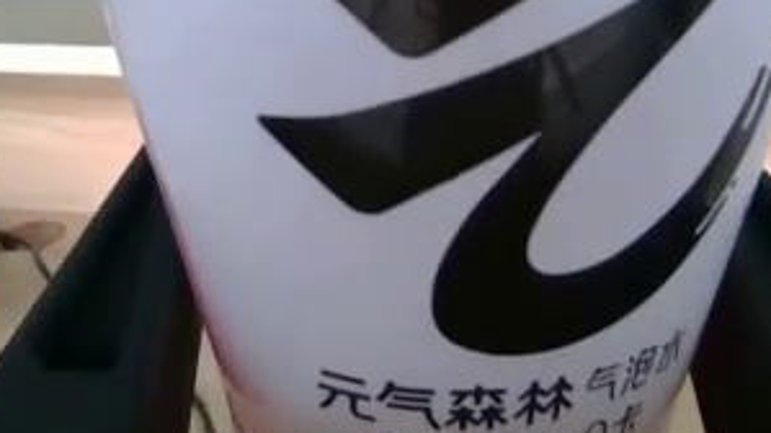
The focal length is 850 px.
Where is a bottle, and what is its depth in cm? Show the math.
Pixel: (455, 269)
Edge pixels: (143, 131), (769, 131)
Size in the image = 769 - 143 = 626 px
Physical size ≈ 5.7 cm
Distance from the camera = focal length * physical size / size in the image = 850 * 5.7 / 626 = 7.7 cm
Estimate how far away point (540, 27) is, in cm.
6.1
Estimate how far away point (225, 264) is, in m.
0.080
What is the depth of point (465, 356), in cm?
7.7
